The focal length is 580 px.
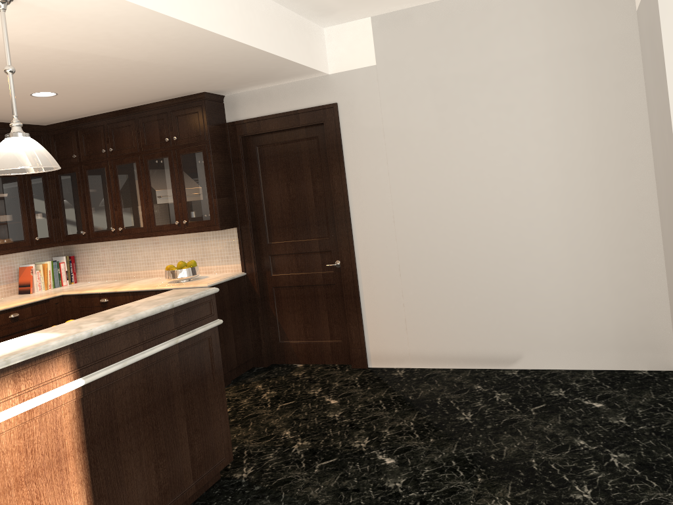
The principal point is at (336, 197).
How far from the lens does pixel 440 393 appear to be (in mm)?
4261

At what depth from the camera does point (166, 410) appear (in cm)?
288

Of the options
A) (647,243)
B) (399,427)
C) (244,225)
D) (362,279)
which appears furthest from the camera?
(244,225)

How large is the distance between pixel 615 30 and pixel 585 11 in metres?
0.25

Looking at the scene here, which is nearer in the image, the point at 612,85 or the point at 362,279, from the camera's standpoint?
the point at 612,85

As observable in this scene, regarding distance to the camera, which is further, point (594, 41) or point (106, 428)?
point (594, 41)

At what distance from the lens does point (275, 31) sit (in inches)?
166

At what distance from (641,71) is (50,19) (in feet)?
12.6

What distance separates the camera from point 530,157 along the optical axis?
14.7 ft

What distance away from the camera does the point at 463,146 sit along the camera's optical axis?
4669mm

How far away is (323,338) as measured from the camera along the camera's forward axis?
5.34m

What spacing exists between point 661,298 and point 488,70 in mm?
2107

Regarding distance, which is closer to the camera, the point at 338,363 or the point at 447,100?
the point at 447,100

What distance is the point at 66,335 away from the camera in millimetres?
2407

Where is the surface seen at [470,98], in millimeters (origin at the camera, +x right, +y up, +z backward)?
(1071, 786, -4625)

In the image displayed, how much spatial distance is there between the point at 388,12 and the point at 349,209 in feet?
5.55

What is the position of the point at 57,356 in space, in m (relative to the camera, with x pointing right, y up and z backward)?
(-1.12, -0.64, -2.33)

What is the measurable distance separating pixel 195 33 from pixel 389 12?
1.97 metres

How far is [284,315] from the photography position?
5488mm

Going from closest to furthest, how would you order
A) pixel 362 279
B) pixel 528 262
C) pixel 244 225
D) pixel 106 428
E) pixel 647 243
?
pixel 106 428, pixel 647 243, pixel 528 262, pixel 362 279, pixel 244 225

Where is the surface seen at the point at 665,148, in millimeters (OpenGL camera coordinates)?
(2002, 300, -3531)

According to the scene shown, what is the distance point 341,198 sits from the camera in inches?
200

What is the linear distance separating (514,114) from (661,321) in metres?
1.84
